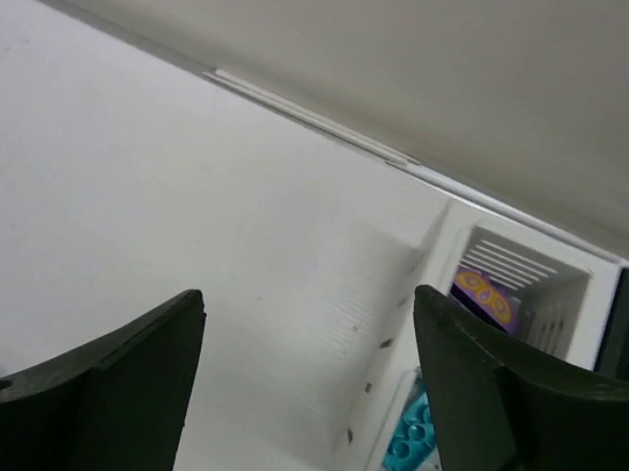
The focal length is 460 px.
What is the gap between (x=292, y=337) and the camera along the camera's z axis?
388 mm

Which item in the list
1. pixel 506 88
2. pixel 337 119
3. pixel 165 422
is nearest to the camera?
pixel 165 422

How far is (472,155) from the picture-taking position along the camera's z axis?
405 millimetres

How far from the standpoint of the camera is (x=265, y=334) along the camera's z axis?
39.0cm

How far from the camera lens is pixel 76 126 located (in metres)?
0.451

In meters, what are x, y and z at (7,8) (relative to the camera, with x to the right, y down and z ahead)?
(-0.328, -0.242, 0.494)

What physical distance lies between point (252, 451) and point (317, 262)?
0.535 ft

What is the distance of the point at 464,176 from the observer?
438mm

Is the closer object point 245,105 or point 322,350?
point 322,350

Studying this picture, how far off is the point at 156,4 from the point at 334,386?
1.269 ft

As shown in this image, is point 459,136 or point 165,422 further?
point 459,136

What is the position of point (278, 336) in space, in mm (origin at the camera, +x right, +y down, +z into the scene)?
(-30, 85, 389)

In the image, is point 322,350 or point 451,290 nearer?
point 451,290

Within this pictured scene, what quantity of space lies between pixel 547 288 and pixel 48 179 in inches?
17.27

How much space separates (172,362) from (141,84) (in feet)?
1.355

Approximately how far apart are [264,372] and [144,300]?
12.2 cm

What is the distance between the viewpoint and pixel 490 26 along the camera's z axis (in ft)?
0.887

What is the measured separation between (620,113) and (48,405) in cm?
32.8

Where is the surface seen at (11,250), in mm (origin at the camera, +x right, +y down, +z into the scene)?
(-275, 14, 418)

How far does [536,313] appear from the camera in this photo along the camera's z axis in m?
0.316

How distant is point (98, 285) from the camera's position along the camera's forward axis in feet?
1.333

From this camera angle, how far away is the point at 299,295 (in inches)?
15.66

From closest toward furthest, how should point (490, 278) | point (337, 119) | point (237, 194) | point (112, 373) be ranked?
point (112, 373) < point (490, 278) < point (237, 194) < point (337, 119)
